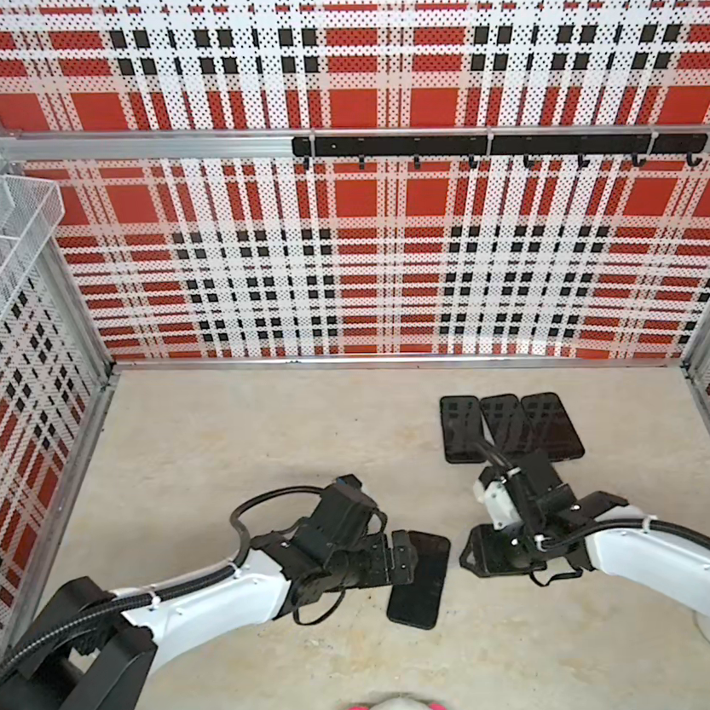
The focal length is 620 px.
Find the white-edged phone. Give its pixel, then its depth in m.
(548, 418), 1.145 m
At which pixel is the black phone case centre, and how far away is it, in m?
(464, 439), 1.132 m
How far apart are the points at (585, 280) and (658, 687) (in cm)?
69.4
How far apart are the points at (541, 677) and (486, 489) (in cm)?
26.9
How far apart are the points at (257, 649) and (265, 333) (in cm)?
62.1
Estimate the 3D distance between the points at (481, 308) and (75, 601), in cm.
92.5
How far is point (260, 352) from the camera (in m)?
1.276
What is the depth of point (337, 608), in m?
0.765
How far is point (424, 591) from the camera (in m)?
0.918
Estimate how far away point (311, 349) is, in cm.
127.7
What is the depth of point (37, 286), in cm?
105.5
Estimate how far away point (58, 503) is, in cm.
109.4
